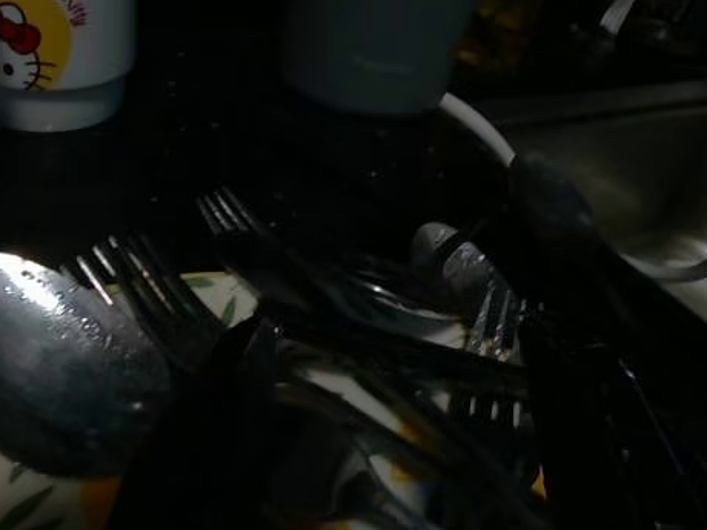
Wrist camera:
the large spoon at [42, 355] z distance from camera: 13 centimeters
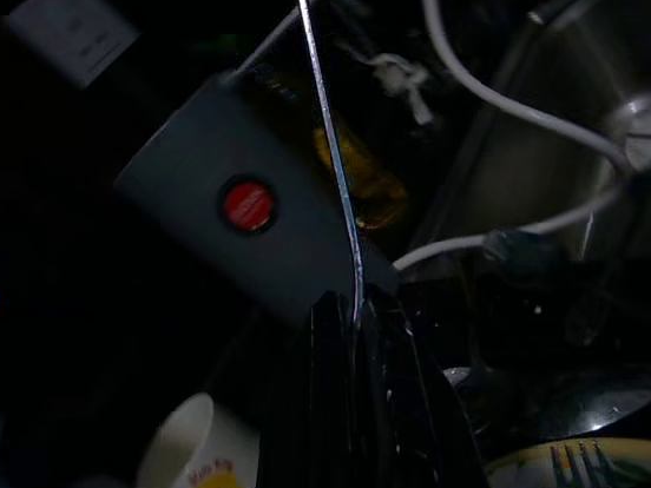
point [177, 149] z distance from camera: 33 centimeters
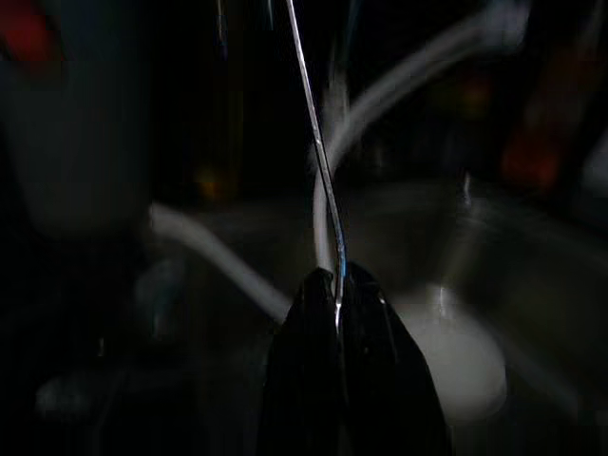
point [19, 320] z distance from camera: 22 centimeters
